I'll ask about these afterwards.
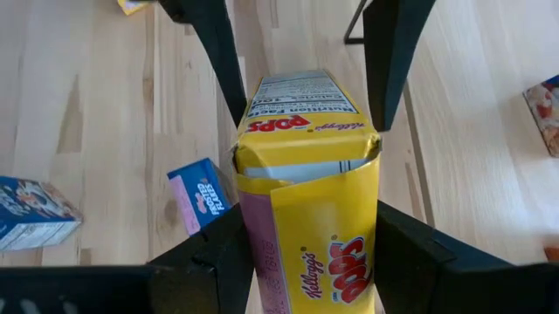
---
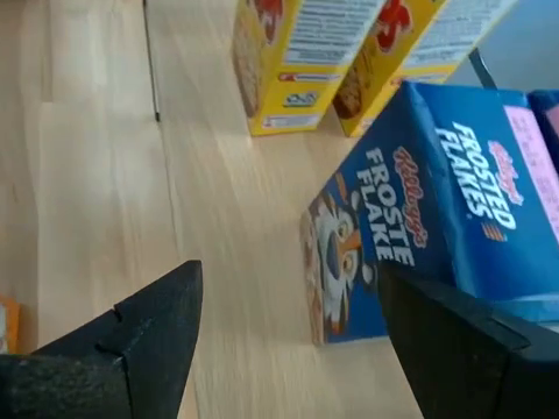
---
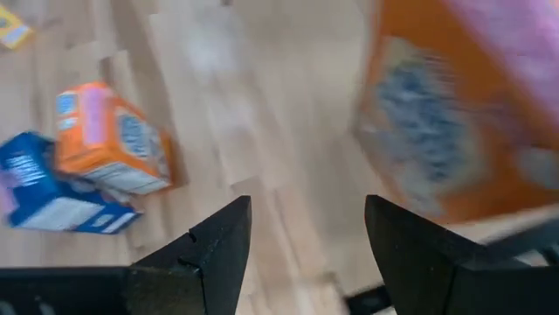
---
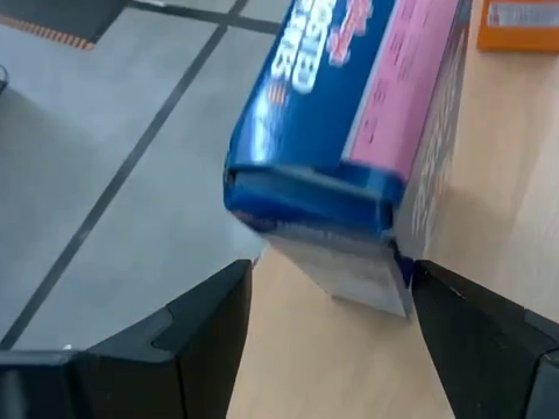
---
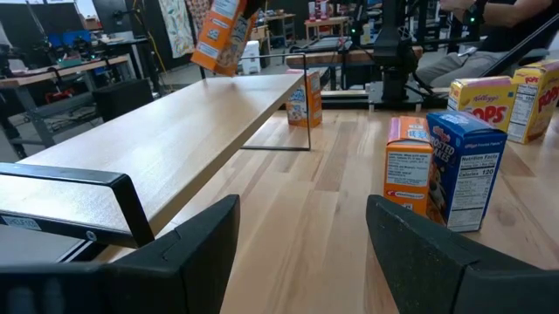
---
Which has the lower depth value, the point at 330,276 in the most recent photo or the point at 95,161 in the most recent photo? the point at 95,161 in the most recent photo
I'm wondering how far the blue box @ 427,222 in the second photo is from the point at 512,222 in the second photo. about 2.0 centimeters
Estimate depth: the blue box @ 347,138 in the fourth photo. about 6.9 centimeters
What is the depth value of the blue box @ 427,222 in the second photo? about 10.6 centimeters
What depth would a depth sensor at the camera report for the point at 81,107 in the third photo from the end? about 23.3 centimeters
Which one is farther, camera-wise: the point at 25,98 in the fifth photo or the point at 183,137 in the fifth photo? the point at 25,98 in the fifth photo
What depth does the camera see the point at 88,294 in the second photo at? about 31.4 centimeters
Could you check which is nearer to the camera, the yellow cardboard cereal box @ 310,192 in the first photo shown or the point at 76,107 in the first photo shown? the yellow cardboard cereal box @ 310,192 in the first photo shown
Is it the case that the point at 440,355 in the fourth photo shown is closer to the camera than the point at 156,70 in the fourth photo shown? yes
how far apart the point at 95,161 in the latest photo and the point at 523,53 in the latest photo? about 78.1 centimeters
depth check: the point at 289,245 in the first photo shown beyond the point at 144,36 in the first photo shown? no
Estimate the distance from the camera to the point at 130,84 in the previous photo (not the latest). about 194.3 centimeters
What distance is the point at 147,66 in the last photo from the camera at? about 372.5 centimeters
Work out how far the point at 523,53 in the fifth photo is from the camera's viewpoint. about 58.4 centimeters
